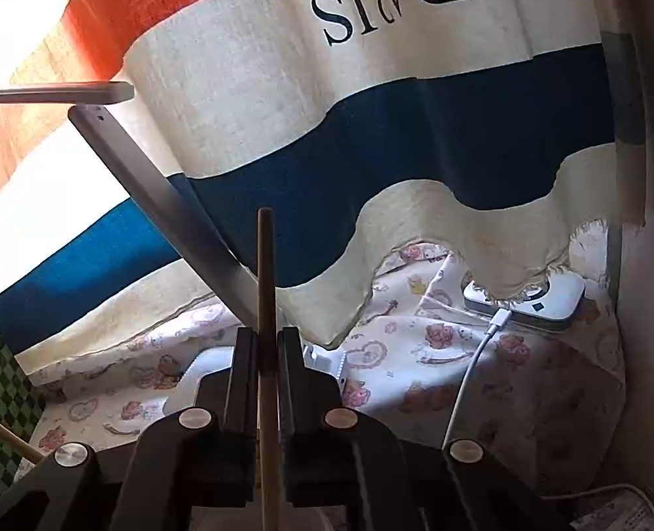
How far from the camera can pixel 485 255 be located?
20.0 cm

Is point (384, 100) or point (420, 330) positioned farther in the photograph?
point (420, 330)

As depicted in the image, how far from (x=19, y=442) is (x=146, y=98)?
193mm

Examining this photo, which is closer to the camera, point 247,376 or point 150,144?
point 247,376

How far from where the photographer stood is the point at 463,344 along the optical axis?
290mm

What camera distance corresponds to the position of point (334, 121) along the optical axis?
0.712 feet

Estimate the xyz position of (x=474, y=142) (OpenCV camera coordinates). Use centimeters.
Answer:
(7.0, -5.5, 17.2)

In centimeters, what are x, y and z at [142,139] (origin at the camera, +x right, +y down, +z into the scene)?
(-11.2, -7.7, 22.1)

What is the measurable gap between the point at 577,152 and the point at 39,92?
1.135ft

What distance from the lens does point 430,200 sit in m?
0.255

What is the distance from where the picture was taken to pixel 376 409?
10.39 inches

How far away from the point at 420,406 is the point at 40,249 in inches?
13.08

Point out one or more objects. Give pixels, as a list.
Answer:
- white charging cable (495, 324)
- thinner chopstick (265, 291)

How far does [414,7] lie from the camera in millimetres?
151

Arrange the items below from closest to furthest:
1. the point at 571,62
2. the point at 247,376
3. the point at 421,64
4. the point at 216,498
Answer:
the point at 216,498 → the point at 247,376 → the point at 421,64 → the point at 571,62

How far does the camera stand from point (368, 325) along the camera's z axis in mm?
344

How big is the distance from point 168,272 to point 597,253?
14.32 inches

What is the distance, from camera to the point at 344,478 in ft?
0.229
